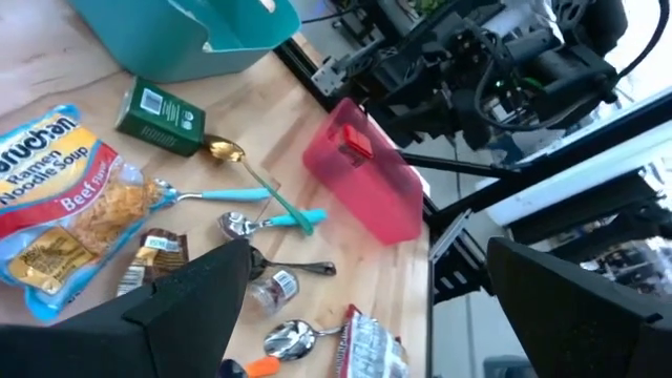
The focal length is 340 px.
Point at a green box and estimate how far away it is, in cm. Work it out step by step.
Location: (162, 120)
Opposite edges: (153, 143), (173, 94)
Apparent size = sqrt((173 - 153)**2 + (143 - 94)**2) = 53 px
Physical size ~ 6.1 cm
Depth = focal length * physical size / apparent size = 340 * 6.1 / 53 = 39.1 cm
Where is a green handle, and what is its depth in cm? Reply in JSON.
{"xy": [305, 224], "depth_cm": 47.3}
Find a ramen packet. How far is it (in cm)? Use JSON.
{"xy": [78, 197], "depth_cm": 25.4}
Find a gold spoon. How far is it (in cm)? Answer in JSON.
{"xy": [225, 150], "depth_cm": 42.4}
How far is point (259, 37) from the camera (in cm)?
56.9
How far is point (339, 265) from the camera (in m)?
0.510
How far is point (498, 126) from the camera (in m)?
0.356
